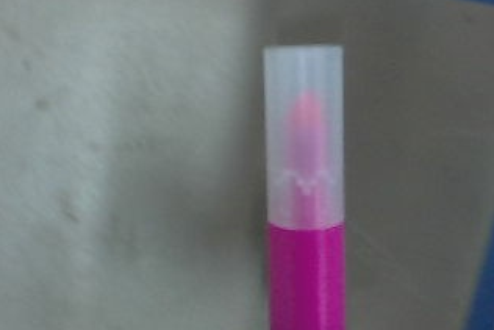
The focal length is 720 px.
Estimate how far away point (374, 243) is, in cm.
20.2
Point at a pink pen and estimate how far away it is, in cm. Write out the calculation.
Pixel: (302, 74)
Edge pixels: (271, 271), (343, 270)
Apparent size = √((343 − 271)² + (271 − 270)²) = 72 px
Actual size ≈ 1.4 cm
Depth = focal length × actual size / apparent size = 720 × 1.4 / 72 = 14.0 cm
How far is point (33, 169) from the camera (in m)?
0.193
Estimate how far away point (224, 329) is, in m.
0.204
